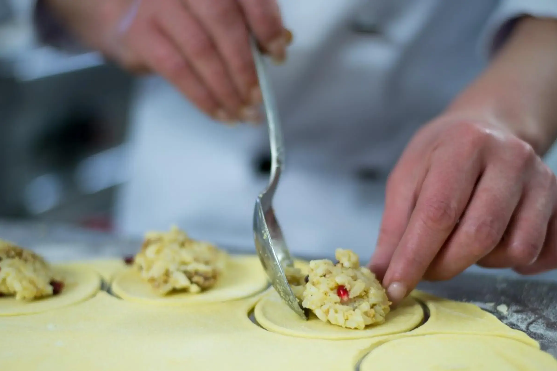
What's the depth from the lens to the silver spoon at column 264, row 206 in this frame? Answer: The image puts the silver spoon at column 264, row 206 at a depth of 0.489 metres.
